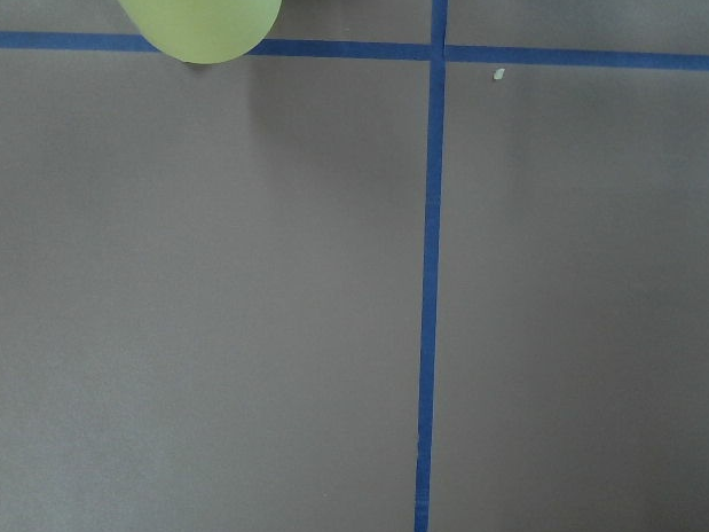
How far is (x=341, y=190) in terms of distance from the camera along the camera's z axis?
341 millimetres

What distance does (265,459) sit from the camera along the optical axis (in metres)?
0.361

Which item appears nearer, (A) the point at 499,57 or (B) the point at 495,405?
(A) the point at 499,57

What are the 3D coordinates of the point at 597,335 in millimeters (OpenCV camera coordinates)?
(165, 47, 360)

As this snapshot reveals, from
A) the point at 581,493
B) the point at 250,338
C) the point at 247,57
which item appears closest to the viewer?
the point at 247,57

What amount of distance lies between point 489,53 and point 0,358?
14.51 inches

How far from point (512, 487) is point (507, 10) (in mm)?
317

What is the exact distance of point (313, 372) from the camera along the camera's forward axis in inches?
13.97

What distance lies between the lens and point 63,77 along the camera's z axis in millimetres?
325

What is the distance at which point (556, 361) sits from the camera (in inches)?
14.23

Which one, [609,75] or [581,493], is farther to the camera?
[581,493]

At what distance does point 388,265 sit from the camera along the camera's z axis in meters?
0.348

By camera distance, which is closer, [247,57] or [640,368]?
[247,57]

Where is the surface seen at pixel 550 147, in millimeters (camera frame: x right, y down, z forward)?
(126, -77, 343)

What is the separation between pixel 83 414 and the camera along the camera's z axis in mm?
352

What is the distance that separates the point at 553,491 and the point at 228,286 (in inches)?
10.49

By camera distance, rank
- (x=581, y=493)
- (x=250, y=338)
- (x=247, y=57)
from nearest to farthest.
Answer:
(x=247, y=57)
(x=250, y=338)
(x=581, y=493)

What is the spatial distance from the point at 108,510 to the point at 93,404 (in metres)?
0.075

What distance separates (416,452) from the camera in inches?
14.37

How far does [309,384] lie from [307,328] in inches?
1.51

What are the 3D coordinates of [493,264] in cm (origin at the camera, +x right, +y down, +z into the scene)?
(9.1, -0.1, 35.1)

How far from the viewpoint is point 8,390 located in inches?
13.69

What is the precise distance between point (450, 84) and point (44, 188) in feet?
0.861
